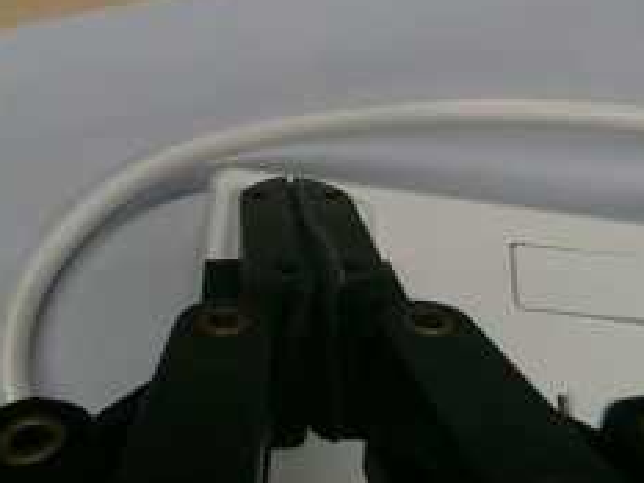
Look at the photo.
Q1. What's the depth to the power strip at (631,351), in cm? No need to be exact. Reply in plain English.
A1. The camera sees the power strip at (631,351) at a depth of 13 cm.

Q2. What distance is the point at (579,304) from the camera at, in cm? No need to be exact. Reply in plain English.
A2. From where the picture was taken, the point at (579,304) is about 13 cm away.

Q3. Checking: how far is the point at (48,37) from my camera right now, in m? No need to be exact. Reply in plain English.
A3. In camera coordinates, the point at (48,37) has a depth of 0.15 m.

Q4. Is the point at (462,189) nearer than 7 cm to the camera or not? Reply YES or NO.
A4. NO

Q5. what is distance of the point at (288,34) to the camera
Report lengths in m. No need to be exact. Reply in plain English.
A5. From the viewpoint of this photo, the point at (288,34) is 0.17 m away.

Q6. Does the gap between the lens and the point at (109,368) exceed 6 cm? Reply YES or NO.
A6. YES

